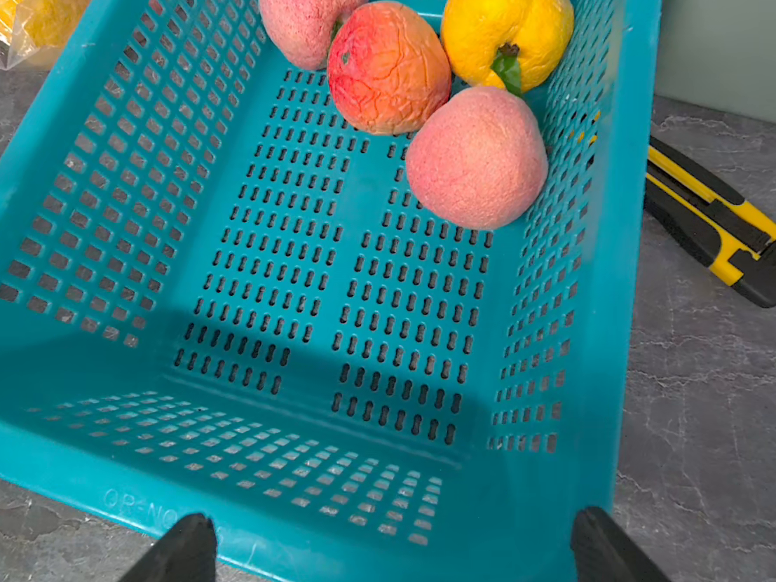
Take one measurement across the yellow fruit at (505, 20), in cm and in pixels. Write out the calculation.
Actual size: about 7.2 cm
Edges: (445, 9), (571, 33)
Apparent size = sqrt((571 - 445)^2 + (33 - 9)^2) = 128 px
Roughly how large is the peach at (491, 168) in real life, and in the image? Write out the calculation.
Actual size: about 6.5 cm
Edges: (432, 117), (531, 203)
Apparent size = sqrt((531 - 432)^2 + (203 - 117)^2) = 131 px
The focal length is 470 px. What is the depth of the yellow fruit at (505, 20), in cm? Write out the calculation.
Distance from the camera = focal length * actual size / apparent size = 470 * 7.2 / 128 = 26.4 cm
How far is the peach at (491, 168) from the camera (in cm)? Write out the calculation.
Distance from the camera = focal length * actual size / apparent size = 470 * 6.5 / 131 = 23.3 cm
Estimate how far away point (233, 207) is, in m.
0.310
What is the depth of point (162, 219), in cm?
29.1
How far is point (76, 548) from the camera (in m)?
0.252
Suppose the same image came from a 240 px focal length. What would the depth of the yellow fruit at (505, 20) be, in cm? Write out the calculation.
Distance from the camera = focal length * actual size / apparent size = 240 * 7.2 / 128 = 13.5 cm
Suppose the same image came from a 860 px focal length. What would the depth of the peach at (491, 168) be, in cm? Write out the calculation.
Distance from the camera = focal length * actual size / apparent size = 860 * 6.5 / 131 = 42.7 cm
